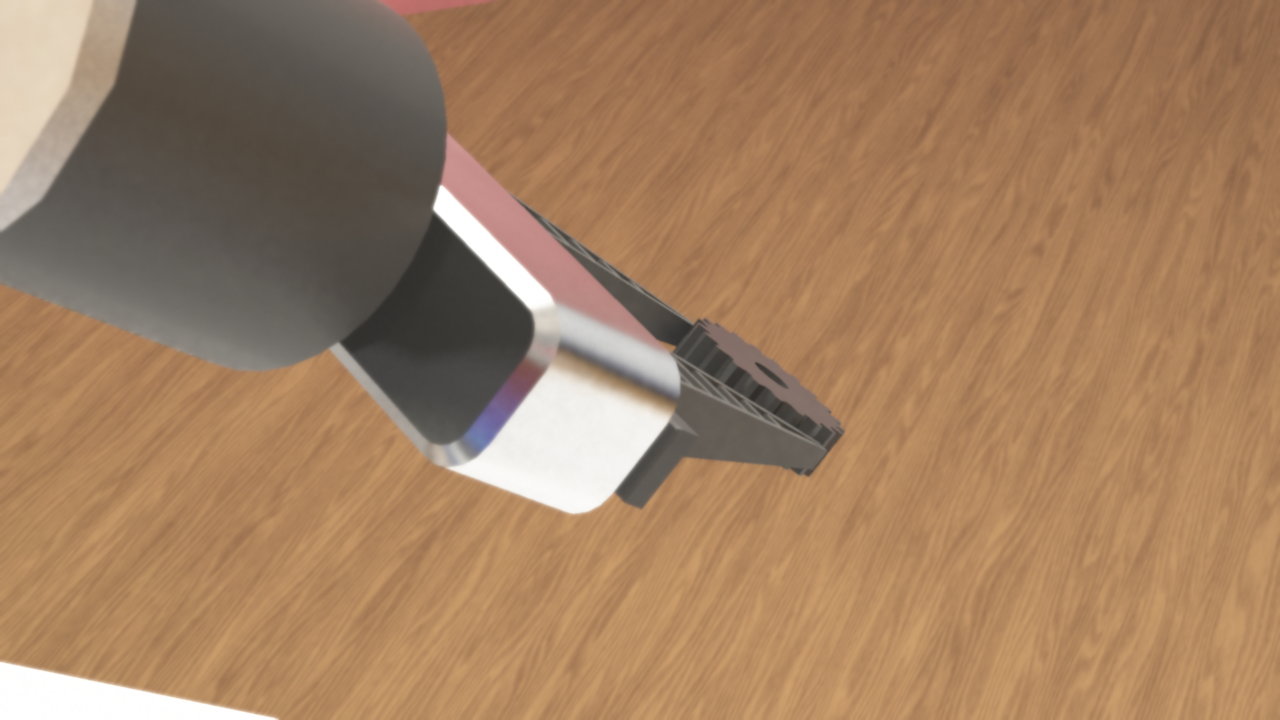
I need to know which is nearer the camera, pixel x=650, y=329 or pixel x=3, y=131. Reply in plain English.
The nearer to the camera, of pixel x=650, y=329 and pixel x=3, y=131, is pixel x=3, y=131.
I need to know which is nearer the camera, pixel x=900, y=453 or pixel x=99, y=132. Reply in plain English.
The nearer to the camera, of pixel x=900, y=453 and pixel x=99, y=132, is pixel x=99, y=132.
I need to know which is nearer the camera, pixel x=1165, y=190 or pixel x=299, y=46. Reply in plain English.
The nearer to the camera, of pixel x=1165, y=190 and pixel x=299, y=46, is pixel x=299, y=46.
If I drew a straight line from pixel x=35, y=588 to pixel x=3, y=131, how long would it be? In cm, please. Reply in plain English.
The vector from pixel x=35, y=588 to pixel x=3, y=131 has a length of 215.7 cm.
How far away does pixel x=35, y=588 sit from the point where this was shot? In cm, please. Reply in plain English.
The range from the camera to pixel x=35, y=588 is 243.3 cm.
